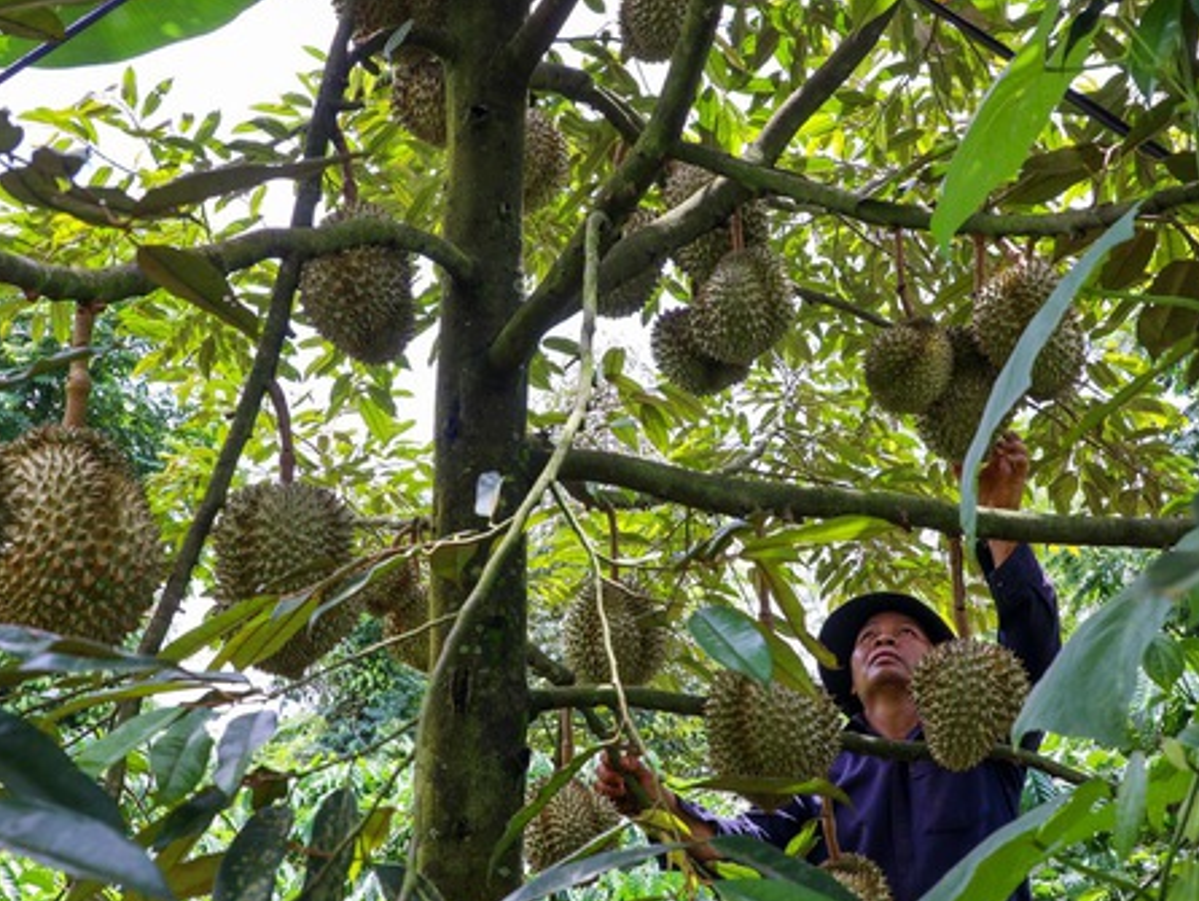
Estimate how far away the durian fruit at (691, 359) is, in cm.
205.1
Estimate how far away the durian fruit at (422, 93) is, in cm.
190.6
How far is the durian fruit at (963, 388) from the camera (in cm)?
185.6
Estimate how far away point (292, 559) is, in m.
1.48
